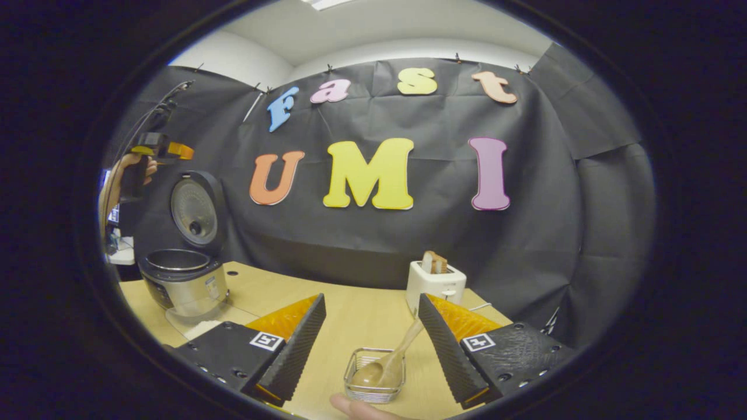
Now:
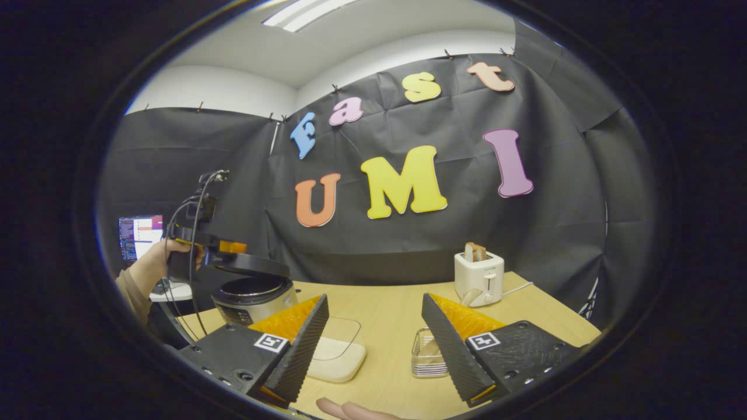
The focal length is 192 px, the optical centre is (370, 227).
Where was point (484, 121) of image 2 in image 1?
[473, 127]
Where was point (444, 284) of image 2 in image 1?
[394, 293]
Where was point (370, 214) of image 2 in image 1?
[326, 201]
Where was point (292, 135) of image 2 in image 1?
[269, 107]
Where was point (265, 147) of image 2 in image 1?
[240, 114]
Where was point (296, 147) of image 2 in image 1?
[269, 119]
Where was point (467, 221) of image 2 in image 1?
[430, 228]
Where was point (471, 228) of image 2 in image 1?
[433, 236]
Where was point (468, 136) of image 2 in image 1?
[452, 138]
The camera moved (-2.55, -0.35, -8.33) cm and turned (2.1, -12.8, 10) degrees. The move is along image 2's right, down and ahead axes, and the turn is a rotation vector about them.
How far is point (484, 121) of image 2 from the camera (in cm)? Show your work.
Match in image 1: (473, 127)
Lens distortion: too large to triangulate
Depth ~ 58.5 cm
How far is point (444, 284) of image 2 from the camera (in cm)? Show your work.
Match in image 1: (394, 293)
Lens distortion: too large to triangulate
Depth ~ 73.2 cm
